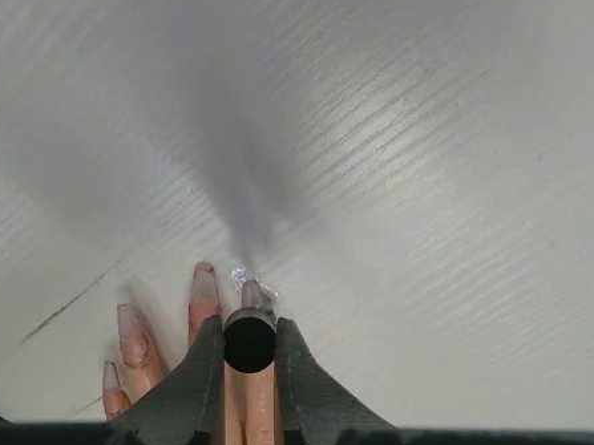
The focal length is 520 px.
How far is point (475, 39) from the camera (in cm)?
13.5
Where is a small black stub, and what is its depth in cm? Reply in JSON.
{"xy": [249, 336], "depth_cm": 13.8}
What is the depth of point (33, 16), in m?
0.133
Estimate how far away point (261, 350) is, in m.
0.138
